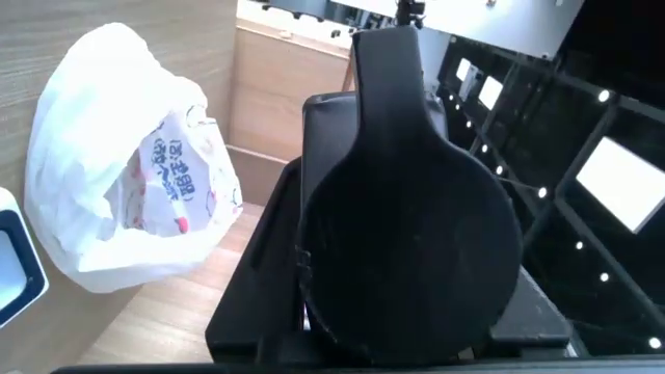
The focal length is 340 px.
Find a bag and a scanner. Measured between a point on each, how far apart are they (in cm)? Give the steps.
Bag: pixel (104, 135), depth ≈ 31.2 cm
Scanner: pixel (12, 275), depth ≈ 27.3 cm
Offset in the image plane ≈ 12.9 cm
Depth offset = 31.2 - 27.3 = 3.9 cm
Distance = sqrt(offset in the image plane^2 + depth offset^2) = sqrt(12.9^2 + 3.9^2) = 13.5 cm
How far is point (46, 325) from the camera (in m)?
0.407
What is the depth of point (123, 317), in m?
0.554
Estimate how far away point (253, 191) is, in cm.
87.3
